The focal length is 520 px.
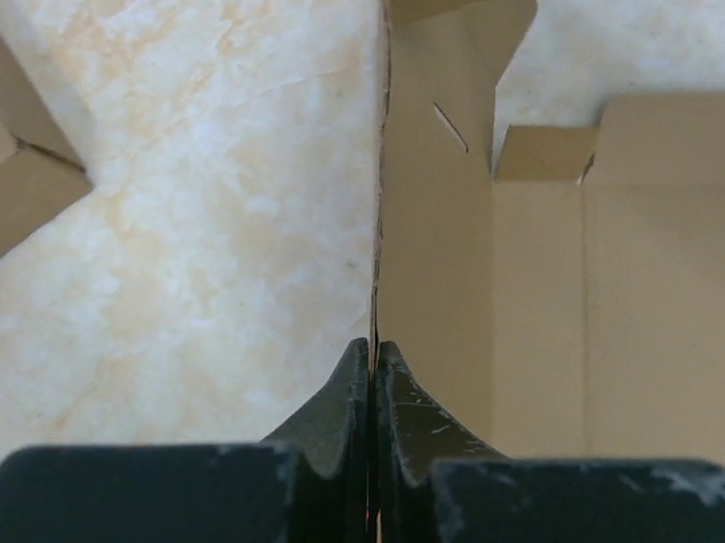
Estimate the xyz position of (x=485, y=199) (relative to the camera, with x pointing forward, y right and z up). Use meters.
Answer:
(0.328, 0.077, 0.045)

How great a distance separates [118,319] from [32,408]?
3.58 inches

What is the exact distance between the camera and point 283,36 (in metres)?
0.39

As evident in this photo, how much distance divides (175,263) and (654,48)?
0.36m

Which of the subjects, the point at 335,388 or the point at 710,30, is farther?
the point at 710,30

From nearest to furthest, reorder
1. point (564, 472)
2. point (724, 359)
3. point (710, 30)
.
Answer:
1. point (564, 472)
2. point (724, 359)
3. point (710, 30)

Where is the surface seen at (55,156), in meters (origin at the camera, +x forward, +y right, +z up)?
(0.362, -0.210, 0.078)

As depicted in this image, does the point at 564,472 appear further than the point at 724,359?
No

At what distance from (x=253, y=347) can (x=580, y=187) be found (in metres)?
0.24

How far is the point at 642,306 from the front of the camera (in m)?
0.32

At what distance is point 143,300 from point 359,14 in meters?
0.26

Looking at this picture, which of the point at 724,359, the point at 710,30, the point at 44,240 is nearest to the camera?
the point at 724,359

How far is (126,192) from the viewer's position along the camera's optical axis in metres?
0.39

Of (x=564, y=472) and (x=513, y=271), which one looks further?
(x=513, y=271)

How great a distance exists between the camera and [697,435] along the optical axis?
30.6cm

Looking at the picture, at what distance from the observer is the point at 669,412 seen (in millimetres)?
310

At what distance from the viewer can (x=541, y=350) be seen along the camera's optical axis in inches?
12.82

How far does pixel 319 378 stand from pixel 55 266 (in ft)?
0.71

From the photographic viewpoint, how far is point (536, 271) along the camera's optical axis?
0.33 metres

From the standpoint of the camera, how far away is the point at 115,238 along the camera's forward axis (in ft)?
1.26

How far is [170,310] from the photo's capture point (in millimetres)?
373

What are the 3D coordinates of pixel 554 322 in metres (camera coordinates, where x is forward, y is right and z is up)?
(0.328, 0.123, -0.032)

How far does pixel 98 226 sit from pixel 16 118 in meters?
0.09
